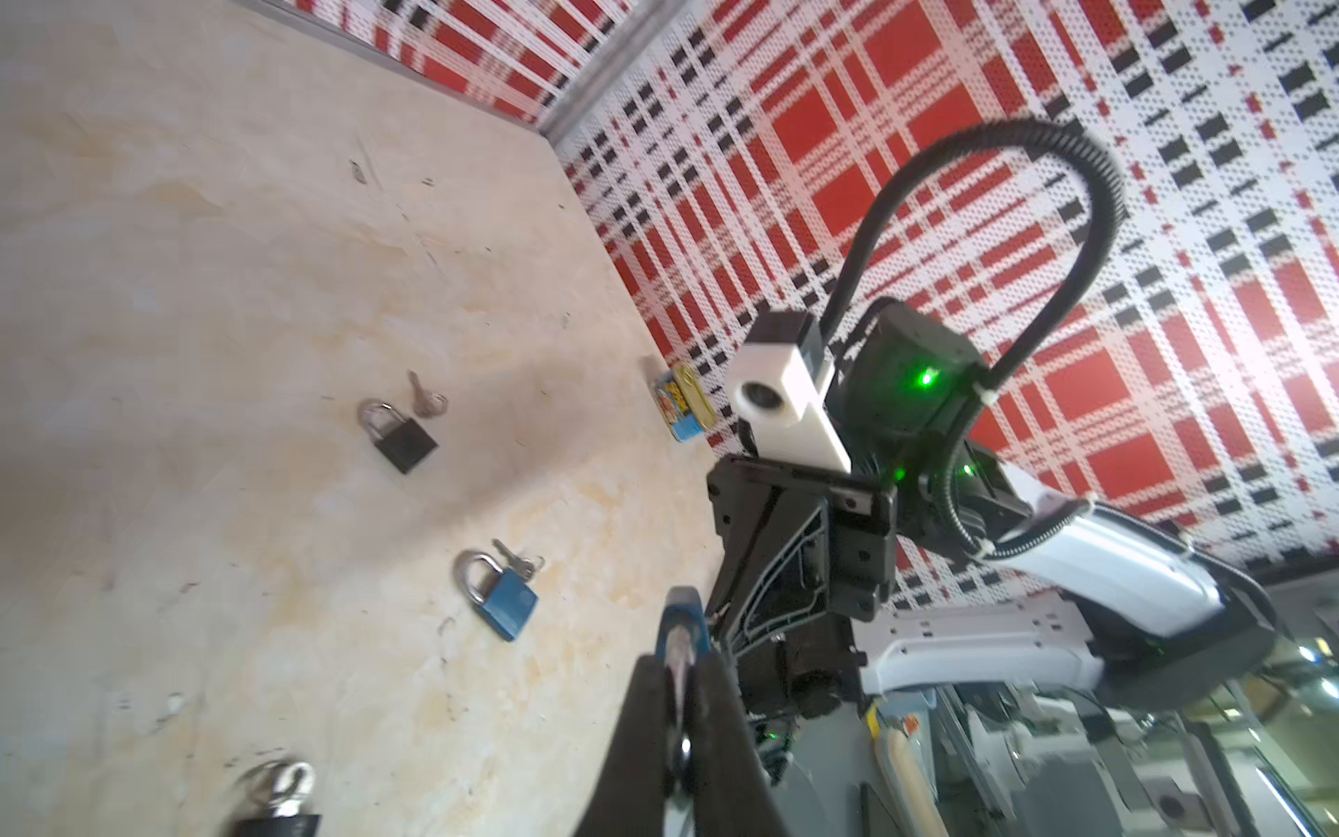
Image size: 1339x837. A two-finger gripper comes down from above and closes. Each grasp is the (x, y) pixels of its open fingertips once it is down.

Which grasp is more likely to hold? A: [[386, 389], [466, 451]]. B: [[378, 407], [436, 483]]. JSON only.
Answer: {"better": "B", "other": "misses"}

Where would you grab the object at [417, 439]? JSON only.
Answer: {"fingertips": [[378, 418], [430, 475]]}

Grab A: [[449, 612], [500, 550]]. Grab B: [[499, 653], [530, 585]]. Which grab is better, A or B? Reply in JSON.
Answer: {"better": "B", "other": "slips"}

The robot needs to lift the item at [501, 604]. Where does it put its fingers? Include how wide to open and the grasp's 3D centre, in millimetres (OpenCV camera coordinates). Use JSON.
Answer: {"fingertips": [[468, 640], [534, 575]], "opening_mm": 72, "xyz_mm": [-131, 133, 352]}

